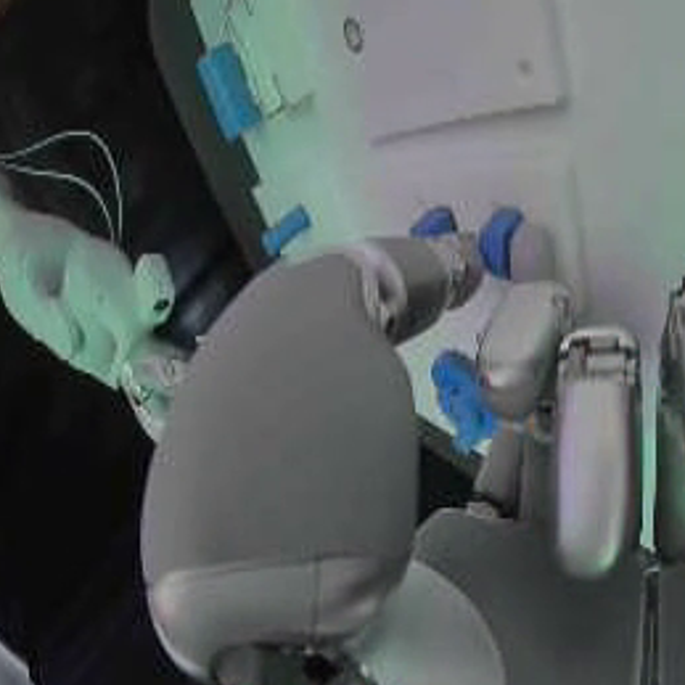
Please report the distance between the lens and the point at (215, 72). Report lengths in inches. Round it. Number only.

10

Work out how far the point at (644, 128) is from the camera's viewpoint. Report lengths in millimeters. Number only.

68

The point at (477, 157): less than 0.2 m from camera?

yes

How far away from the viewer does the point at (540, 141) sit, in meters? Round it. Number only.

0.10

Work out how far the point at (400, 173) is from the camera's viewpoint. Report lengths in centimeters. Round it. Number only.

17

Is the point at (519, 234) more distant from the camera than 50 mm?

yes

